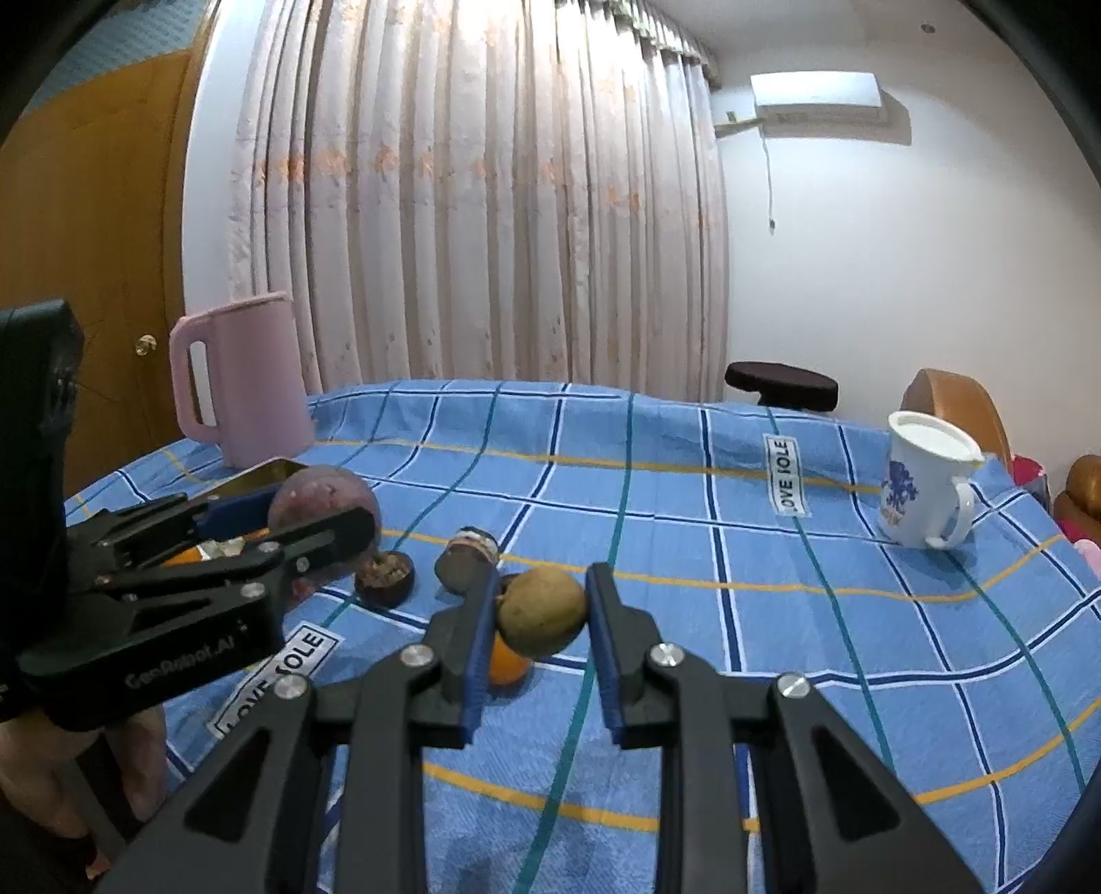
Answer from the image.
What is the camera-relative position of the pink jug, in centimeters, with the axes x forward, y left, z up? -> (40.4, 34.8, 16.2)
